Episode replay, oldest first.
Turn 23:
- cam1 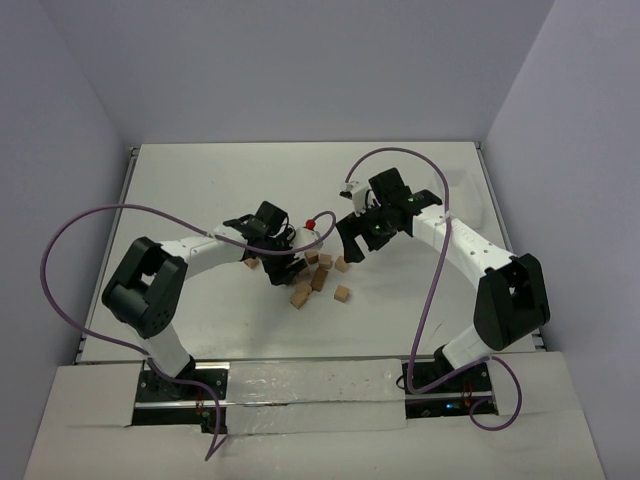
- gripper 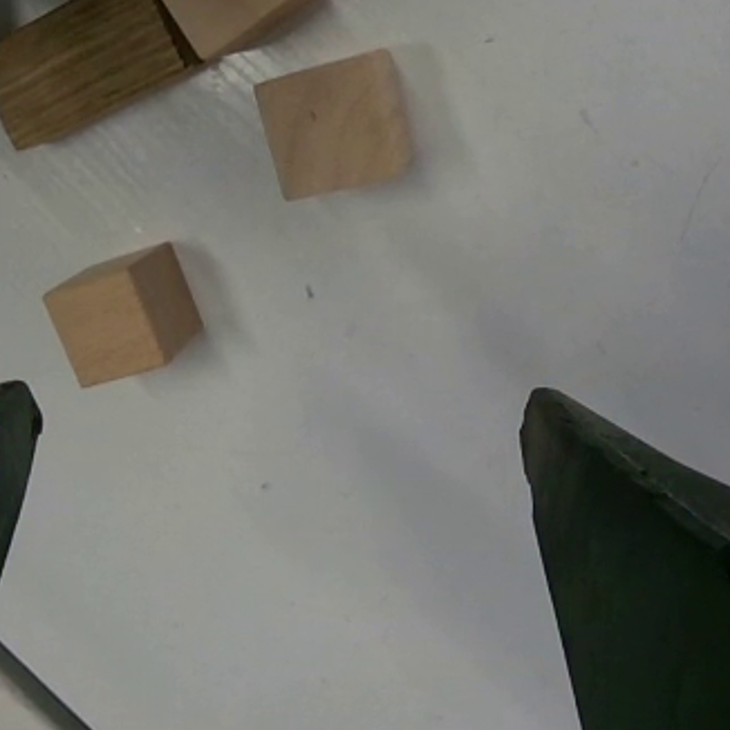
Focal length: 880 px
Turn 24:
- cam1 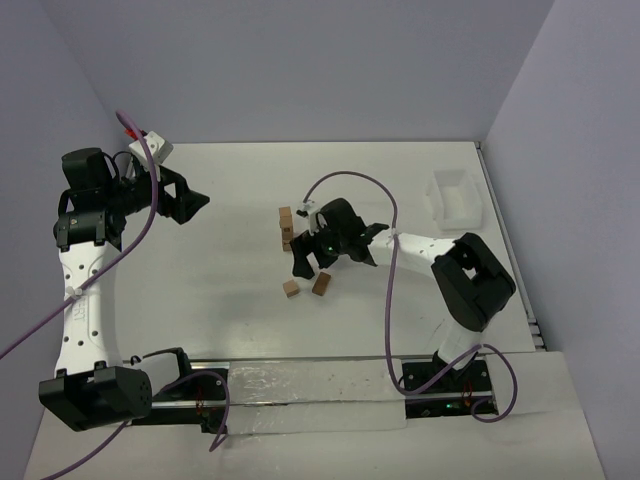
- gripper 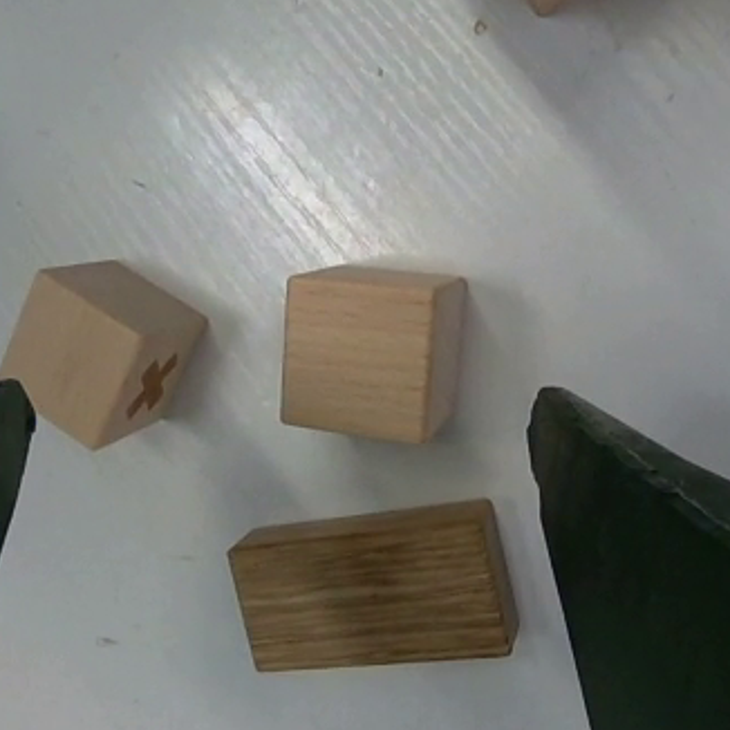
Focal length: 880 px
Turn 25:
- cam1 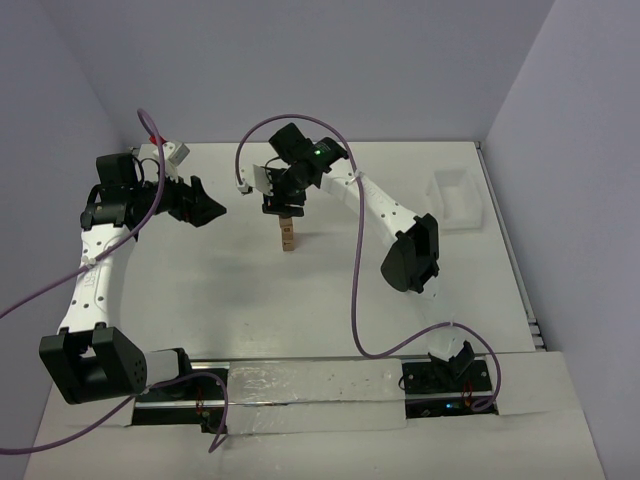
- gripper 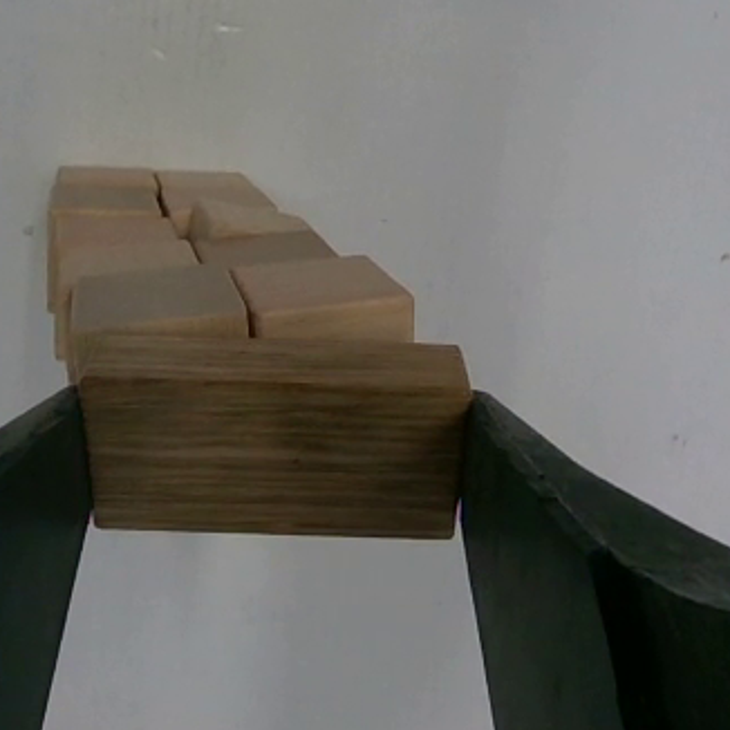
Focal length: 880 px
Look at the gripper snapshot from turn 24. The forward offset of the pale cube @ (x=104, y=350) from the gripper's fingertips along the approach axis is 30 millimeters.
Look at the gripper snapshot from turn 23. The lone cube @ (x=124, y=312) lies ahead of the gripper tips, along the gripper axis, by 71 millimeters.
